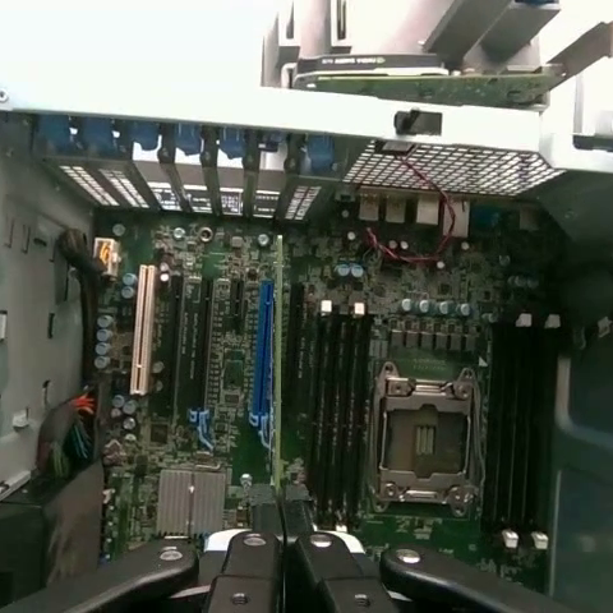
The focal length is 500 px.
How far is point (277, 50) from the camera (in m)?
0.352
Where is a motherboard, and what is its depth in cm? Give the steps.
Location: (348, 358)
Edge pixels: (98, 369), (545, 395)
Apparent span = √((545 - 98)² + (395 - 369)²) = 448 px
Real span ≈ 31.1 cm
Distance from the camera = focal length × real span / apparent span = 500 × 31.1 / 448 = 34.7 cm
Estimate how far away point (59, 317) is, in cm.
29.8
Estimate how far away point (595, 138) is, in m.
0.220
